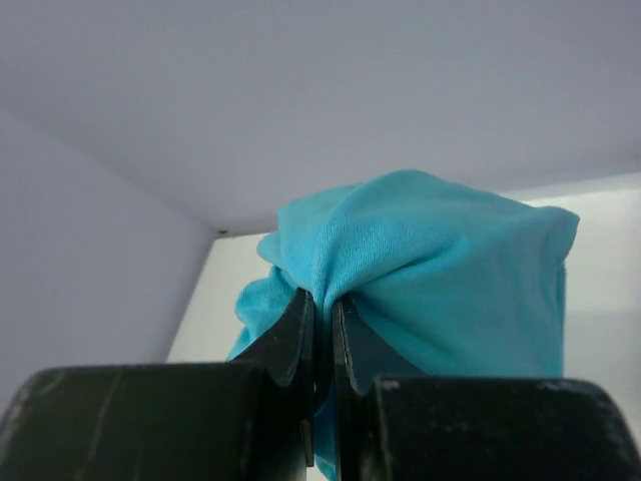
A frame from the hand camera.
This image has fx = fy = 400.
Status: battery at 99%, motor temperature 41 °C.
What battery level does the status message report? 99%
What's the depth of the spot at pixel <202, 180> in this frame? The camera is 81 cm from the spot at pixel <202, 180>.
Is the spot at <441, 261> farther from the camera than the spot at pixel <211, 389>, or is it the other way around? the spot at <441, 261>
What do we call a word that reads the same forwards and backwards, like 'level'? A word that reads the same both ways is called a palindrome.
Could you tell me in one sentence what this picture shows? A dark two-fingered gripper pinches a bunched-up piece of turquoise cloth in front of plain, pale surfaces.
How far away does the spot at pixel <225, 282> sit from the point where this was shot? Roughly 91 cm.
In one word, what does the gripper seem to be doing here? Holding
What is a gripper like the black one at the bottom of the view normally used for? Grasping and holding objects
